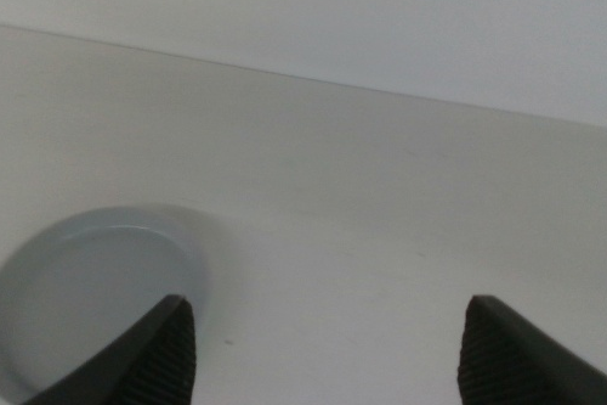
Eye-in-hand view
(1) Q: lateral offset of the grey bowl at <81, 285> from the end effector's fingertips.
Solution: For the grey bowl at <81, 285>: 199 millimeters to the left.
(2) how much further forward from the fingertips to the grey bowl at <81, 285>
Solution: Close to 325 millimeters.
